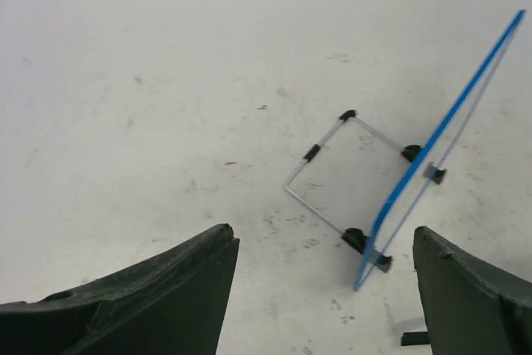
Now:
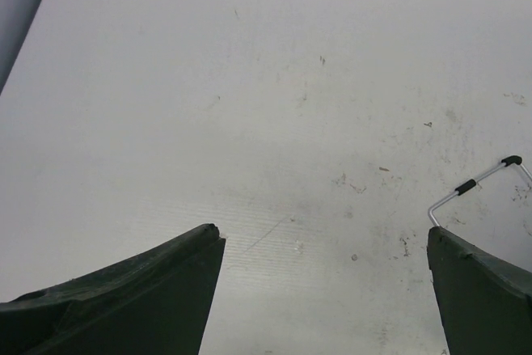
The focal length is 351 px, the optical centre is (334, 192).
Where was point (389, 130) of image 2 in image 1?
[225, 125]
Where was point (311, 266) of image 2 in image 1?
hidden
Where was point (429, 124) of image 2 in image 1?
[263, 107]
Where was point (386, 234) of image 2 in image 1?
[250, 220]
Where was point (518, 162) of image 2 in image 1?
[353, 114]
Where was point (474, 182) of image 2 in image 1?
[318, 146]
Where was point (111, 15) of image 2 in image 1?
out of view
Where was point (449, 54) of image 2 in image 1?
[264, 36]
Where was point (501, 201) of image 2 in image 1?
[350, 154]
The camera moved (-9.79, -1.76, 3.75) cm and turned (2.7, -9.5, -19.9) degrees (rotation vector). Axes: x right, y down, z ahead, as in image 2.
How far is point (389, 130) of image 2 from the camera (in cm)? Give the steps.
In image 1: (225, 125)
Lens distortion: small
Corrected for the turn = (225, 125) rotated by (-2.7, 9.5, 19.9) degrees = (311, 122)
Shift in x = 311 - 389 = -78 px
Pixels from centre = 311 - 334 = -23 px
Depth = (focal length * move right - pixels from centre * move ahead) / shift = (351 * (-9.79) - (-23) * 3.75) / (-78) = (-3436.29 - (-86.25)) / (-78) = -3350.04 / (-78) = 42.9 cm
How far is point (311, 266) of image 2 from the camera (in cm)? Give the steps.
In image 1: hidden, so can't triangulate
Estimated depth: about 36.0 cm
